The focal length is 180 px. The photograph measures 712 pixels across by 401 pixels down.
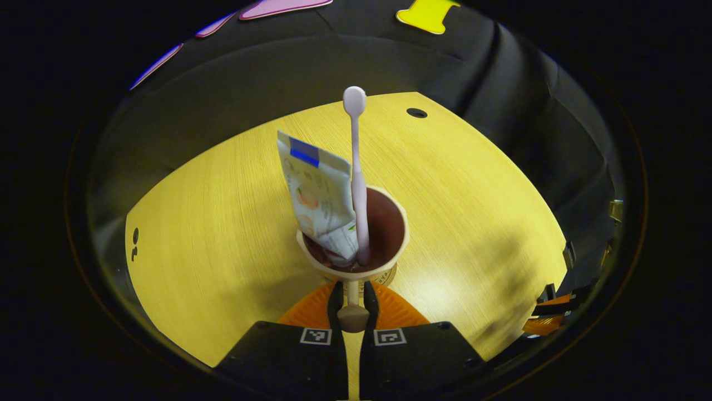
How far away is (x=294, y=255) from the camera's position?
213 mm

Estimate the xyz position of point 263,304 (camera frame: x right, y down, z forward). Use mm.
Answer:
(-119, 147, 177)

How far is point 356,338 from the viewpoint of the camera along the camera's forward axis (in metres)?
0.16

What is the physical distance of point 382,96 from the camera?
414 millimetres

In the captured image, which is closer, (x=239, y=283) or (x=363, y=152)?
(x=239, y=283)

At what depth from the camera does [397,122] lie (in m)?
0.35

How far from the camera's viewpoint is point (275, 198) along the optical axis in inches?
9.99

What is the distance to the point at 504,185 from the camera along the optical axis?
10.89 inches

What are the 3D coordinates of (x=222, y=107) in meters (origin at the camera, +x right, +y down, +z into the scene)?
(-0.259, -0.218, 0.224)

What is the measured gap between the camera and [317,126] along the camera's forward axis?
33.9cm

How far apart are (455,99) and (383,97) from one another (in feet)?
1.08

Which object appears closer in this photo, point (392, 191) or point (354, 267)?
point (354, 267)

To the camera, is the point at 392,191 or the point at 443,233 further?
the point at 392,191

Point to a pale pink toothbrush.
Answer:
(357, 172)

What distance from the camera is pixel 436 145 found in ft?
1.05

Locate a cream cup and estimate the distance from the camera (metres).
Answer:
(387, 230), 0.137 metres

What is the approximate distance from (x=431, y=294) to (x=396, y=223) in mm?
148

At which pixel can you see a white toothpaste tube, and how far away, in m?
(318, 192), 0.081 m

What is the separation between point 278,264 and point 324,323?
0.508ft

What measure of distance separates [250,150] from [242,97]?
13.2 cm
